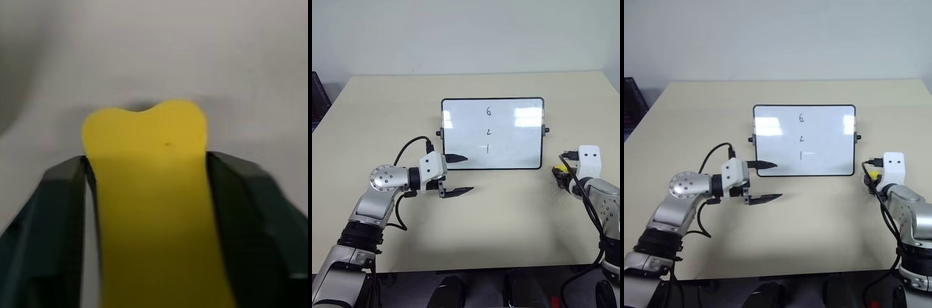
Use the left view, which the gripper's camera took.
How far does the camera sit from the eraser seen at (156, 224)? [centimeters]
Close to 9.3 cm.
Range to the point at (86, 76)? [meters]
0.124 m, roughly.
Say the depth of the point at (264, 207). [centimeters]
Looks like 7.4 cm.
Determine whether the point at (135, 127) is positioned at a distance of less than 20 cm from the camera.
yes
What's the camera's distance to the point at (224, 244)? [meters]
Maybe 0.089 m.
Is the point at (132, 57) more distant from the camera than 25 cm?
no
